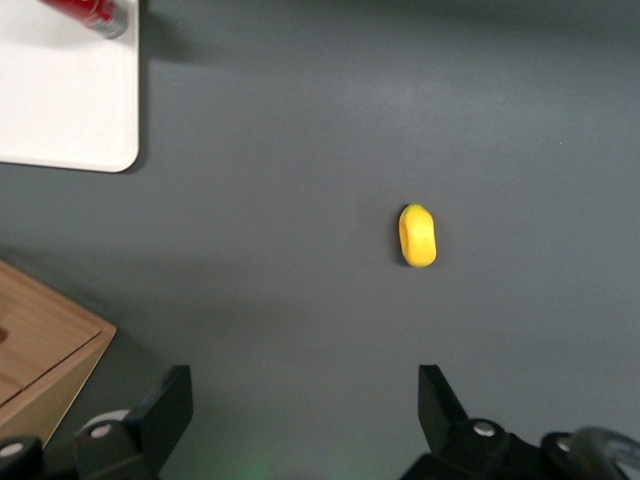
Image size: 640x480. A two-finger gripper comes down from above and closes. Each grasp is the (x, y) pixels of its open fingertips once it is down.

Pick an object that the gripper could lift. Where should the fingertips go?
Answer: [[392, 235], [436, 232]]

